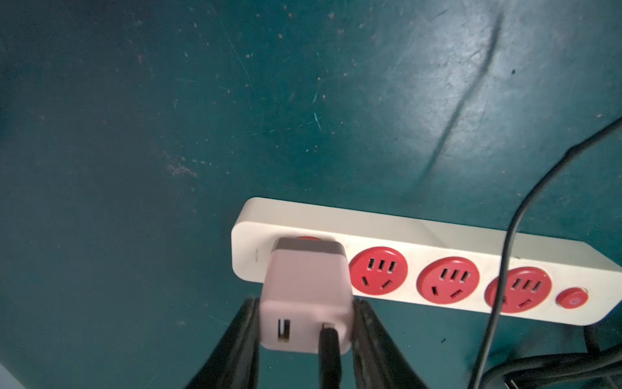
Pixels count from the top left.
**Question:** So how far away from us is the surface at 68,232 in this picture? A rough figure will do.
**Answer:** 17 cm.

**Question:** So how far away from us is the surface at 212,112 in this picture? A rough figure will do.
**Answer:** 13 cm.

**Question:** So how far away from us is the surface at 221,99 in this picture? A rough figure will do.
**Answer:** 12 cm.

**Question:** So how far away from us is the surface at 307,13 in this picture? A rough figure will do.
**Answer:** 10 cm.

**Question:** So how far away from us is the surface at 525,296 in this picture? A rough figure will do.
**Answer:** 13 cm.

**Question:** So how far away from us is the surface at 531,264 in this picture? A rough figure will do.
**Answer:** 13 cm.

